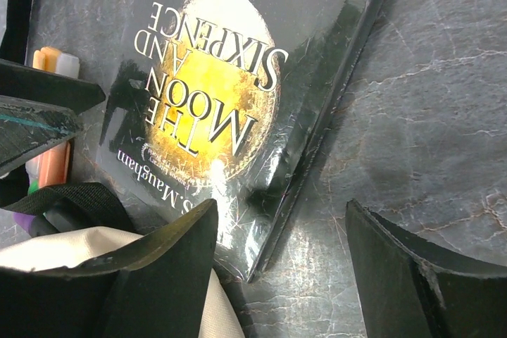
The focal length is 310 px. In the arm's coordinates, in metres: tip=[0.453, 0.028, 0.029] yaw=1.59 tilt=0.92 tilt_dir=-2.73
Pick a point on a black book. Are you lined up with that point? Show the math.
Black book: pixel (235, 68)
Where the gripper would land if lowered vertically: (288, 201)
Offset right in the picture ≈ -0.026 m
Offset up in the picture ≈ 0.068 m
Picture right, in the arm's axes = (cos(yaw), sin(yaw)) = (cos(1.59), sin(1.59)) = (-0.019, 1.000)
Picture up, in the arm's axes = (-sin(yaw), cos(yaw)) = (-1.000, -0.019)
Move = offset right · picture right + offset up · picture up = -0.026 · (-0.019, 1.000) + 0.068 · (-1.000, -0.019) = (-0.068, -0.027) m
Target = tip + move = (0.453, 0.028) + (-0.068, -0.027) = (0.385, 0.001) m
Length of the move = √((-0.068)² + (-0.027)²) = 0.073 m
Lined up (within 0.02 m)? 0.073 ≥ 0.02, so no
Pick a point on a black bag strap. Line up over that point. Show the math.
Black bag strap: pixel (90, 196)
Where the gripper would land if lowered vertically: (288, 201)
Offset right in the picture ≈ -0.174 m
Offset up in the picture ≈ -0.010 m
Picture right, in the arm's axes = (cos(yaw), sin(yaw)) = (cos(1.59), sin(1.59)) = (-0.019, 1.000)
Picture up, in the arm's axes = (-sin(yaw), cos(yaw)) = (-1.000, -0.019)
Move = offset right · picture right + offset up · picture up = -0.174 · (-0.019, 1.000) + (-0.010) · (-1.000, -0.019) = (0.013, -0.174) m
Target = tip + move = (0.453, 0.028) + (0.013, -0.174) = (0.466, -0.146) m
Length of the move = √(0.013² + (-0.174)²) = 0.174 m
Lined up to begin with (within 0.02 m)? 0.174 ≥ 0.02, so no
